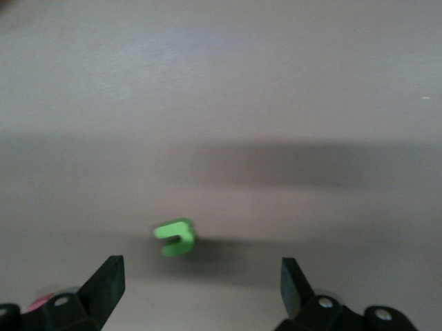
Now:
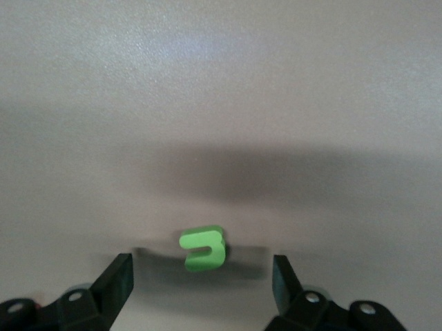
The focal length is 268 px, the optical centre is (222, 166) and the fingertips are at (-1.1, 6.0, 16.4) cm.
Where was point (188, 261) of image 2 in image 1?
[164, 248]
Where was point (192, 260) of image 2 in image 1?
[167, 247]
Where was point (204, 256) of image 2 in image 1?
[177, 243]
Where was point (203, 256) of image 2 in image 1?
[176, 243]
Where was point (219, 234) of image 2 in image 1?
[186, 224]
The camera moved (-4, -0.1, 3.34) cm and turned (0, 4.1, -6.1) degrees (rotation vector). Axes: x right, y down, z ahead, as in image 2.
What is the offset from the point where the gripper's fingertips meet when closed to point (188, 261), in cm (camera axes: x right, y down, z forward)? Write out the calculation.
Match in image 1: (164, 248)
Lens distortion: small
Without the rotation = (164, 248) rotated by (0, -4.1, 6.1) degrees = (135, 242)
Shift in x = 135 - 188 = -53 px
Pixels from centre = 135 - 222 = -87 px
Depth = (focal length · move right - pixels from centre · move ahead) / shift = (268 · (-4) - (-87) · 3.34) / (-53) = (-1072 - (-290.58)) / (-53) = -781.42 / (-53) = 14.7 cm
Right of the camera = (x - centre x) · depth / focal length = (188 - 222) · 14.7 / 268 = -1.9 cm
Down from the camera = (y - centre y) · depth / focal length = (261 - 166) · 14.7 / 268 = 5.2 cm
From the fingertips = (right, down, depth) - fingertips = (-1.9, 5.2, 14.7) - (-1.1, 6.0, 16.4) = (-0.8, -0.8, -1.7) cm
Between the fingers? yes
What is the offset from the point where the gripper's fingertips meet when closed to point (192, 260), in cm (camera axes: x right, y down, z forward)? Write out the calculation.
Match in image 1: (167, 247)
Lens distortion: small
Without the rotation = (167, 247) rotated by (0, -4.1, 6.1) degrees = (138, 241)
Shift in x = 138 - 192 = -54 px
Pixels from centre = 138 - 222 = -84 px
Depth = (focal length · move right - pixels from centre · move ahead) / shift = (268 · (-4) - (-84) · 3.34) / (-54) = (-1072 - (-280.56)) / (-54) = -791.44 / (-54) = 14.7 cm
Right of the camera = (x - centre x) · depth / focal length = (192 - 222) · 14.7 / 268 = -1.6 cm
Down from the camera = (y - centre y) · depth / focal length = (260 - 166) · 14.7 / 268 = 5.2 cm
From the fingertips = (right, down, depth) - fingertips = (-1.6, 5.2, 14.7) - (-1.1, 6.0, 16.4) = (-0.5, -0.8, -1.7) cm
Between the fingers? maybe
